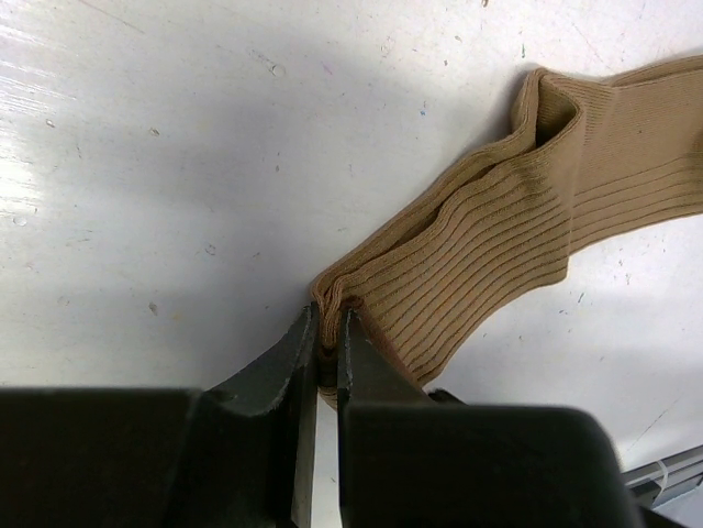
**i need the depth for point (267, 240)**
13.7 centimeters.

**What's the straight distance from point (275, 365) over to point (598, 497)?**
I'd say 7.1 centimeters.

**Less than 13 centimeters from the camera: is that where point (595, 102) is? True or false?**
False.

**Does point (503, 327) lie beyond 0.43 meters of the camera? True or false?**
False.

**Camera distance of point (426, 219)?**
Point (426, 219) sits about 16.0 centimeters away.

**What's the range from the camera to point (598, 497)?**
Estimated at 3.0 centimeters.

